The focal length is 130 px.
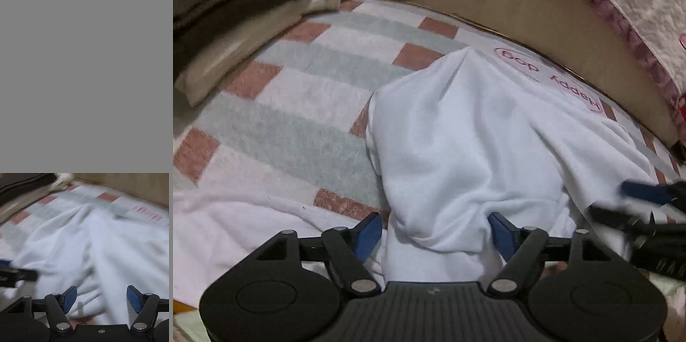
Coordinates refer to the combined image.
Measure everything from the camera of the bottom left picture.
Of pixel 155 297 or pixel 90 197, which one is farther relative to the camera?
pixel 90 197

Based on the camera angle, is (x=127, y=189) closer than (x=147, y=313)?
No

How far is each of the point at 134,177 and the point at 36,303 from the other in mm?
503

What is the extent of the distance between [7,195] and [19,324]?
484 mm

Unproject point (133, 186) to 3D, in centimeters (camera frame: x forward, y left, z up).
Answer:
(43.1, -18.0, 27.3)

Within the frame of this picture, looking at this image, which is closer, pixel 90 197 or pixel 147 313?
pixel 147 313

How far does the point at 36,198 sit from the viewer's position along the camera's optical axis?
18.91 inches

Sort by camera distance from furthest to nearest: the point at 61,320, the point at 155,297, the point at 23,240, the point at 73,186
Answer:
the point at 73,186, the point at 23,240, the point at 155,297, the point at 61,320

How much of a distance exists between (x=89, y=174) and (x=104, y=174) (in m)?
0.091

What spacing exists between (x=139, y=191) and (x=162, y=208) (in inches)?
4.41

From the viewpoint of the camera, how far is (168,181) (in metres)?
0.320

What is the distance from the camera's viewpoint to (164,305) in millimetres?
76

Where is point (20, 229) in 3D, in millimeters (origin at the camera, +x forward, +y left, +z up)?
(363, 194, 83)

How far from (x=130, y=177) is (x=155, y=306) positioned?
49.5cm

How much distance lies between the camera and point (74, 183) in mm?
555

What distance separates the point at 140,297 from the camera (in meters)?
0.094

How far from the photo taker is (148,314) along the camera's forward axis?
63 millimetres

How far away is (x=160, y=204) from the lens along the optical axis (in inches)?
15.63

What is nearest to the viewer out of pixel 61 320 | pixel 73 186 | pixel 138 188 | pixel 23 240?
pixel 61 320

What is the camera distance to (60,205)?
1.396ft

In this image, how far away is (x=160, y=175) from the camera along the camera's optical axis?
32.9cm

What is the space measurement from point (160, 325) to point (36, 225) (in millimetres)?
385

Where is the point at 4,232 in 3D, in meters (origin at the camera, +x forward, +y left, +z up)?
(0.366, 0.260, 0.077)
